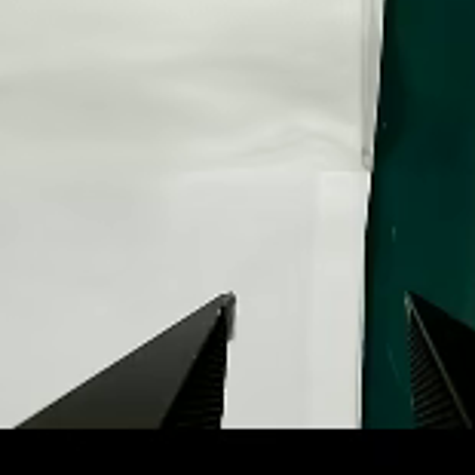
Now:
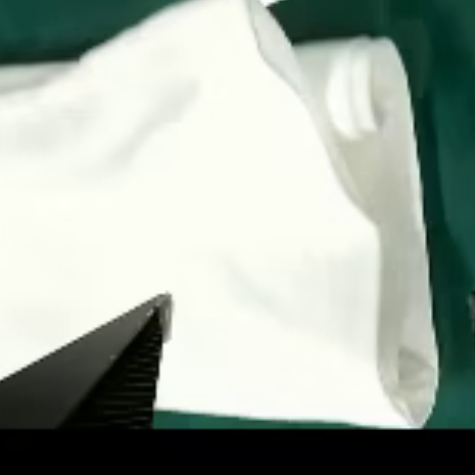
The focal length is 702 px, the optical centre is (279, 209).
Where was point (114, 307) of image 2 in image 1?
[197, 192]
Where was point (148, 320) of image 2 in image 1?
on the gripper
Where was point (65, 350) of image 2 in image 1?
on the gripper
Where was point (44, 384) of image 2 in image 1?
on the gripper
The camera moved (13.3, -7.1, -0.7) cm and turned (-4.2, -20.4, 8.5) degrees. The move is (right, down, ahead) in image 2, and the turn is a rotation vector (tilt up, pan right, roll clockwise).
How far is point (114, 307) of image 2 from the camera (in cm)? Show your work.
Same point in image 1: (197, 192)
Lens distortion: small
Corrected for the turn = (197, 192) rotated by (4.2, 20.4, -8.5) degrees = (444, 133)
Parallax in x = 444 − 114 = 330 px
Pixels from centre = 444 − 279 = 165 px
Depth = (focal length × move right − pixels from centre × move ahead) / parallax = (702 × 13.3 − 165 × (-0.7)) / 330 = (9336.6 − (-115.5)) / 330 = 9452.1 / 330 = 28.6 cm
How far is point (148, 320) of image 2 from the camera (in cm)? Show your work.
Same point in image 1: it moves with the camera, so can't triangulate
Depth ≈ 15.2 cm
